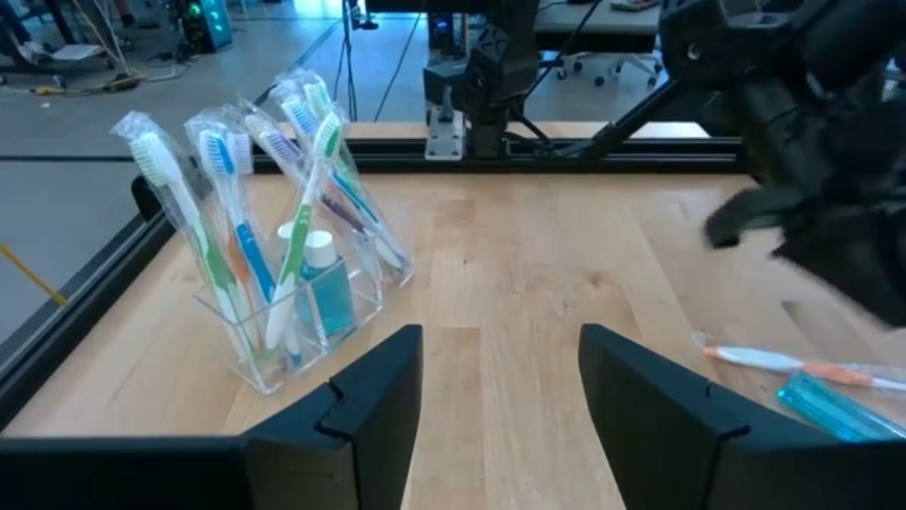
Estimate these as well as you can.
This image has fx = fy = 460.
If a sheet slid horizontally across the camera's lens and covered the round white cap near x=319, y=241 before the toothbrush near x=766, y=360, which side did it come in from, left or right? Answer in JSON.
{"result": "left"}
If the gripper's lateral error is its position minus the round white cap near x=319, y=241's, with rightward positive in the camera view, is that error positive or negative? Answer in JSON.
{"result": "positive"}
Pulling a blind down over this picture from the top, which disappears first: the toothbrush near x=766, y=360 or the round white cap near x=319, y=241? Answer in JSON.
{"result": "the round white cap"}
